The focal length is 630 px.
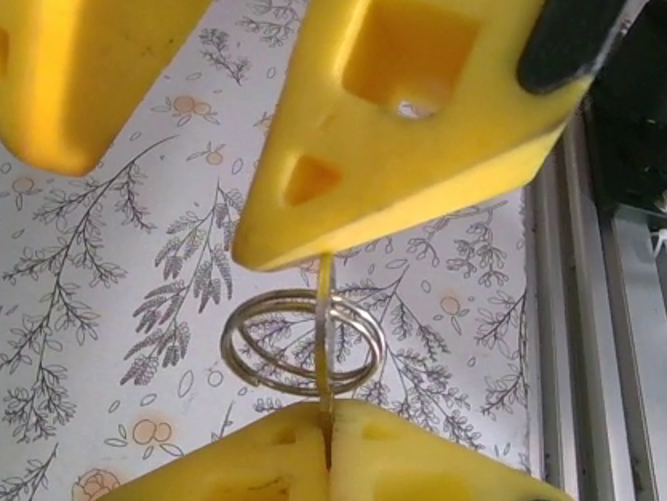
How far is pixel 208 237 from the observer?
0.926 feet

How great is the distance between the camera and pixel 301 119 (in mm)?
59

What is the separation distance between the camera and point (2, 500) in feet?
0.674

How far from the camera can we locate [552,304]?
0.980 ft

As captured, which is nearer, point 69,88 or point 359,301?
point 69,88

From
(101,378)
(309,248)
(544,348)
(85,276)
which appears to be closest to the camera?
(309,248)

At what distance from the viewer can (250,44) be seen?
1.225 ft

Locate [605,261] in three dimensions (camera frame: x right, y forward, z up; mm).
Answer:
(140, 324, -5)

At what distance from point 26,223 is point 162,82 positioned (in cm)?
11.5

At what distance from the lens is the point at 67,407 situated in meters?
0.227

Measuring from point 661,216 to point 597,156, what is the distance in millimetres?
48

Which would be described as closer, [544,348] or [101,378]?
[101,378]

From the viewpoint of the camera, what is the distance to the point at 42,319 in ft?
0.800

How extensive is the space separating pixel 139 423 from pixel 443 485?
0.179 meters

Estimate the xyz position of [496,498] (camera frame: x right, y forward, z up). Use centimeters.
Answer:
(1.7, 6.7, -2.6)

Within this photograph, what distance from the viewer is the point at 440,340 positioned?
0.274 m

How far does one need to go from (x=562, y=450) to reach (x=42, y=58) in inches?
9.70

